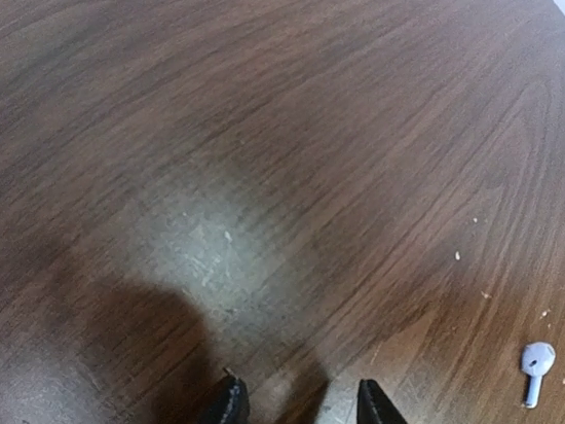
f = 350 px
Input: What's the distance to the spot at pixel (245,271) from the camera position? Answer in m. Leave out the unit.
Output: 0.107
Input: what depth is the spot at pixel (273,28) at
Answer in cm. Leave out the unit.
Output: 13.7
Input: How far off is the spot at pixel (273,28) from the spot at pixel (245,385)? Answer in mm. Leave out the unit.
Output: 138
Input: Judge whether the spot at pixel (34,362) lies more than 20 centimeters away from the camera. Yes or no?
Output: no
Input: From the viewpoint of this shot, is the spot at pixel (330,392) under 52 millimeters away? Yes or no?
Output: no
